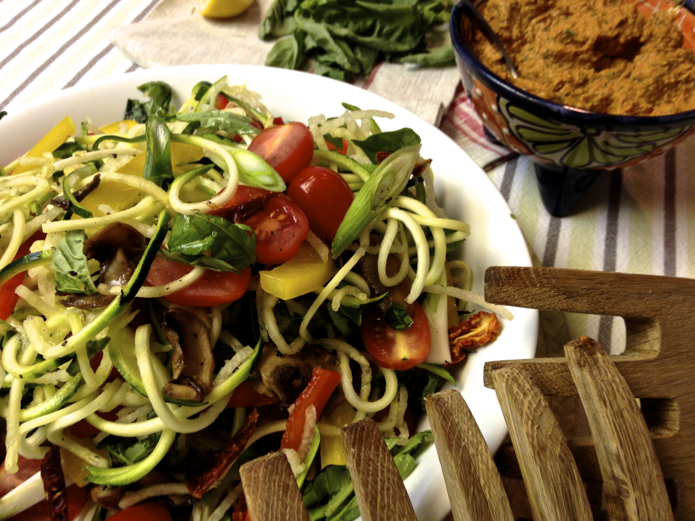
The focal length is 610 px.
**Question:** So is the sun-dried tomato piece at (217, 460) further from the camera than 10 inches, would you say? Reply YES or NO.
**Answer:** NO

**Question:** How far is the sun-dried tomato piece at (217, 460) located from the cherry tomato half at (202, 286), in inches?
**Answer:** 2.3

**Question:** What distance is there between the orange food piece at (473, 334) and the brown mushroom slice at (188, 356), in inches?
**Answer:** 3.8

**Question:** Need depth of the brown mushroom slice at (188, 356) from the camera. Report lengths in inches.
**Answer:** 7.7

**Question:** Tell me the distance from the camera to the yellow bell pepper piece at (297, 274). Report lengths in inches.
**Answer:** 7.8

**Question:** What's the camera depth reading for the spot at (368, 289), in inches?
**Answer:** 8.5

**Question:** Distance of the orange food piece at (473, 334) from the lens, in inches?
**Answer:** 8.5

